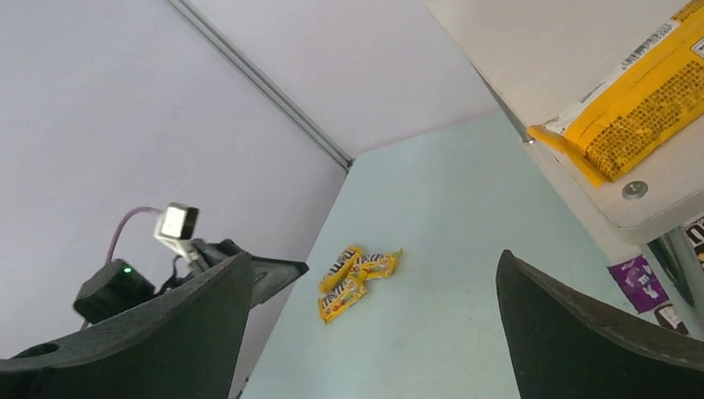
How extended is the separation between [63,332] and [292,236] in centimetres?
53.6

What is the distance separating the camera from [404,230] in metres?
0.912

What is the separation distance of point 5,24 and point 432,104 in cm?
83.6

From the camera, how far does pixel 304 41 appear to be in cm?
102.2

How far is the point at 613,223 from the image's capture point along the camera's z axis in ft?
0.702

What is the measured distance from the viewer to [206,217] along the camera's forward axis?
1.035 metres

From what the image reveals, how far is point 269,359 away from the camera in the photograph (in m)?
0.957

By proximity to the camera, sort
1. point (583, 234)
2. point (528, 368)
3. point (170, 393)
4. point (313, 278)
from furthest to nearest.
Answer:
point (313, 278), point (583, 234), point (528, 368), point (170, 393)

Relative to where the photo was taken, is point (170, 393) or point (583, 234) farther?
point (583, 234)

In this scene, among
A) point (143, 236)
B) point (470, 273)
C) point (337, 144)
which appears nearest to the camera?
point (470, 273)

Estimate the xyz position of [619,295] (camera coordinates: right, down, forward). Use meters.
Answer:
(0.336, 0.121, 0.530)

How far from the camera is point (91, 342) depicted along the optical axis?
79mm

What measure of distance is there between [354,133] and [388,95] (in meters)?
0.195

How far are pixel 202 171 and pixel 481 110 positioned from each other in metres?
0.647

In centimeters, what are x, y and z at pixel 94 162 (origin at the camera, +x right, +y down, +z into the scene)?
(-50.7, -7.1, 90.2)

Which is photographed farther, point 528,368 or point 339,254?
point 339,254

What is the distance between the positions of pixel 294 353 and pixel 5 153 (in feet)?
2.098

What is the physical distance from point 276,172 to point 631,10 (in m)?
0.965

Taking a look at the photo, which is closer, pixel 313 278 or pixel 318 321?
pixel 318 321

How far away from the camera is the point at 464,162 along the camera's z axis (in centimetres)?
91.1

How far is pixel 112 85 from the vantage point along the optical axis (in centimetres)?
94.5

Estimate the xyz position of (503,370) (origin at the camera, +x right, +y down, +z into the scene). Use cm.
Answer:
(20.4, 23.1, 57.6)

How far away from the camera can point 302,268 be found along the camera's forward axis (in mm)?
536
